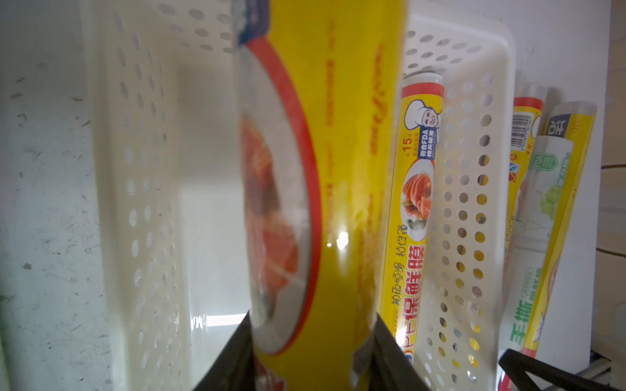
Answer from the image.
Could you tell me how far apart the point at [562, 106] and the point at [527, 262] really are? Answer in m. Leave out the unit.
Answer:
0.197
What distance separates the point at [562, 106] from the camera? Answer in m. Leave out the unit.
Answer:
0.278
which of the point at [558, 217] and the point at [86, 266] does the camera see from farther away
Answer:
point at [558, 217]
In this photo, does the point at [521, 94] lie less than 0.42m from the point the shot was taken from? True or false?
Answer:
True.
